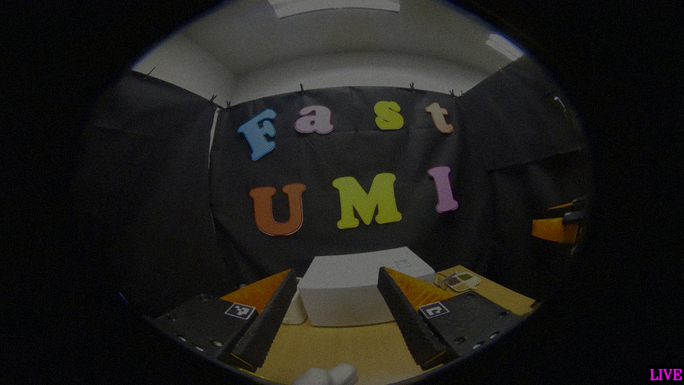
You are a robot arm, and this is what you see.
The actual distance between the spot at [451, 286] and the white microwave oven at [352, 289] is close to 19 inches.
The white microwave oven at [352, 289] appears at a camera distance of 15 inches.
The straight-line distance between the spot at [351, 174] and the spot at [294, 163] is 12 inches.
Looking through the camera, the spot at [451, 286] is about 20 inches away.
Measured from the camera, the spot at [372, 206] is 34 inches away.
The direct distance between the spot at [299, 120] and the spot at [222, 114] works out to 23 inches.
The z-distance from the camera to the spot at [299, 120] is 35 inches.
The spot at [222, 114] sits 33 inches from the camera.
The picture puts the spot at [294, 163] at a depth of 34 inches.
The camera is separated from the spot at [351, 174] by 35 inches.
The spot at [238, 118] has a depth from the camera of 34 inches.
